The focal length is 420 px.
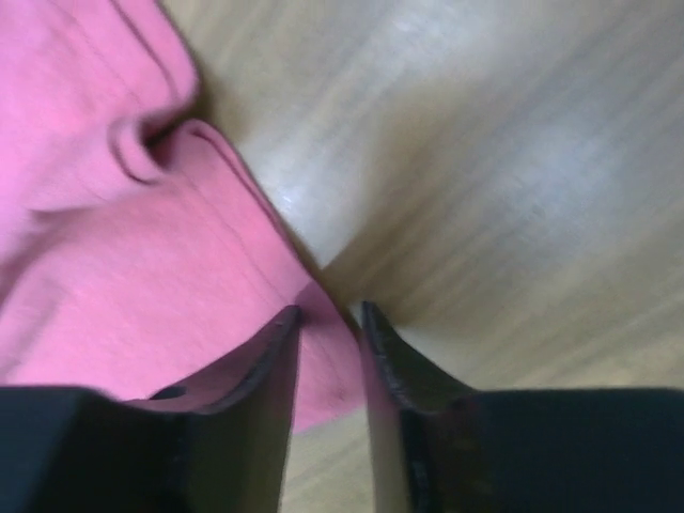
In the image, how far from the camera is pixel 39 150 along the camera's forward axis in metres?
0.14

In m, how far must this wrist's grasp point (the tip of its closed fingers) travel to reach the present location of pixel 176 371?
0.07

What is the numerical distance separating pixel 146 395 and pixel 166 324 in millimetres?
41

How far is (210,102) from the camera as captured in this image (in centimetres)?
13.1

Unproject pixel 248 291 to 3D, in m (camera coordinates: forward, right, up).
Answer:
(0.153, -0.035, -0.011)

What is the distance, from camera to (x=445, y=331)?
142mm

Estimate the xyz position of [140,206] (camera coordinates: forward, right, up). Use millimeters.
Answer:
(146, -71, 18)

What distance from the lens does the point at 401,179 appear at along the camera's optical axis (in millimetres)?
126

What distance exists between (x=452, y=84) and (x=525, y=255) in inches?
2.13

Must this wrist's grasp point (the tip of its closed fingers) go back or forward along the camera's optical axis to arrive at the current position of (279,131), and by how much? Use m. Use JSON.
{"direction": "back", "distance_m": 0.019}

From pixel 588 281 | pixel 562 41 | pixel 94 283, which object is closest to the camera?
pixel 562 41

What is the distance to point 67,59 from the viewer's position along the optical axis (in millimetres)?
132

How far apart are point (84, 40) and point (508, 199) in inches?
5.40

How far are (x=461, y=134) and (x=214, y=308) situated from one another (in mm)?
106

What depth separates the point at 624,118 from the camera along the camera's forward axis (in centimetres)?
10.8

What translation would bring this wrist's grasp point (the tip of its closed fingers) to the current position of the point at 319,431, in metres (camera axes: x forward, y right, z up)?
(0.023, -0.005, -0.051)

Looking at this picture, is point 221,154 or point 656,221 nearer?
point 656,221

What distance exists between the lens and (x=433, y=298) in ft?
0.45

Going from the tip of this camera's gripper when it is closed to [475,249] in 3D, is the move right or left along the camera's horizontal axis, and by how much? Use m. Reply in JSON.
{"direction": "right", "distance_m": 0.045}

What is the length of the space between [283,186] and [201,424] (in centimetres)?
9.6

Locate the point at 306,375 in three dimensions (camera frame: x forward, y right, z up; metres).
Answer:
(0.162, -0.015, -0.044)

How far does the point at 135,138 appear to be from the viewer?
12.0 cm

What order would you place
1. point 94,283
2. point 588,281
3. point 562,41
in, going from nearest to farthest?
point 562,41 < point 588,281 < point 94,283

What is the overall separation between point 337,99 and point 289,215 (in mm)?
39

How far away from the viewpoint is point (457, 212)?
0.414ft

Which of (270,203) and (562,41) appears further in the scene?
(270,203)

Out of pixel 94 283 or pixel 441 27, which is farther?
pixel 94 283
